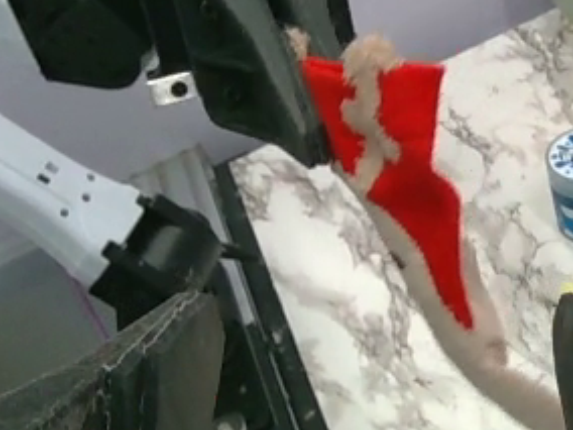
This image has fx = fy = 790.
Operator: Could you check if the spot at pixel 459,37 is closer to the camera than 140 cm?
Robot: Yes
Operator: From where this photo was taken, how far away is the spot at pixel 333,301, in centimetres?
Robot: 66.5
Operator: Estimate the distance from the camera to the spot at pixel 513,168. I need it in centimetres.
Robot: 69.2
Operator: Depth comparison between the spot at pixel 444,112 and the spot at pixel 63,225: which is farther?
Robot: spot at pixel 444,112
